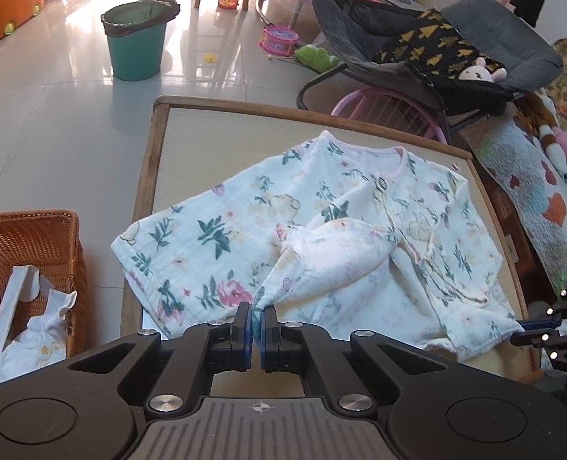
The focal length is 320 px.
As far as I can tell, point [527, 277] is 93.9 cm from the camera.
The estimated distance from point [199, 357] to point [159, 325] is 14.6 cm.
The camera's distance to point [428, 134] comes out to 80.1 cm.
In camera coordinates, point [199, 357] has a depth of 7.9 cm.
distance from point [136, 48] to point [527, 277] is roughly 161.9 cm
Point [71, 374] lies at a distance from point [428, 134] of about 92.0 cm.
Point [159, 325] has a depth from the camera of 20.6 cm.
